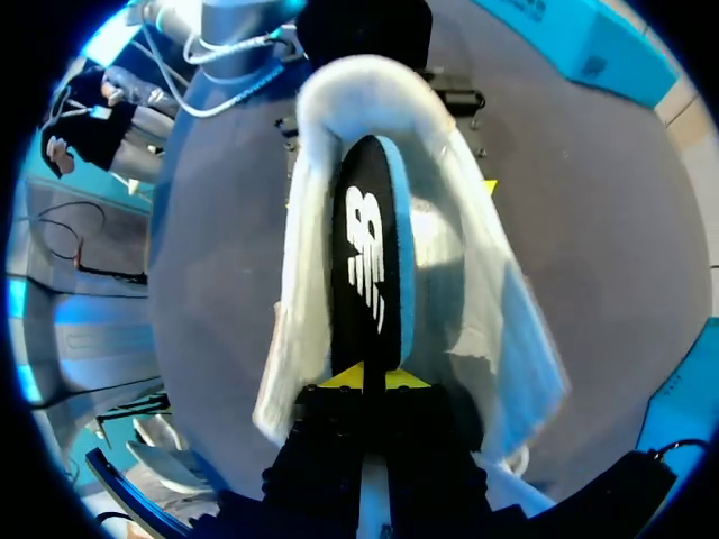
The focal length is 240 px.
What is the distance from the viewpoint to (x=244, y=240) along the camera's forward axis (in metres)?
0.195

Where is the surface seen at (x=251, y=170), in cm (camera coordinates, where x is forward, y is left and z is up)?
(20.1, 12.8, 10.9)

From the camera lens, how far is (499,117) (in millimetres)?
158

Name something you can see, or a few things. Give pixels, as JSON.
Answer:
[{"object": "black insole", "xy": [366, 247]}]

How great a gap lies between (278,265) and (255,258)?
1.04 inches

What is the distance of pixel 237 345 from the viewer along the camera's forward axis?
0.621 ft

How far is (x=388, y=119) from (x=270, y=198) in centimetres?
15.7

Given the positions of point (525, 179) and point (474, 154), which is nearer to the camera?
point (474, 154)

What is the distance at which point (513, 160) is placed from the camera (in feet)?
0.506

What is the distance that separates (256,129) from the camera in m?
0.207

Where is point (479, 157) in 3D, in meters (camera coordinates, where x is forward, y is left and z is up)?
(0.118, -0.061, 0.070)

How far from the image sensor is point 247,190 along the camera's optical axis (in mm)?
199

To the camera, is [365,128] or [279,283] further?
[279,283]

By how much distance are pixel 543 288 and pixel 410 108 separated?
0.154 m

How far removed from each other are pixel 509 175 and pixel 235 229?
24.9 cm

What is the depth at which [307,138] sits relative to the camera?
0.249 ft

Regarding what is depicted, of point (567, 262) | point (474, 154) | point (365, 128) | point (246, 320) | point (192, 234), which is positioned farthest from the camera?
point (192, 234)

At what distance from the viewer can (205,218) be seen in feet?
0.689
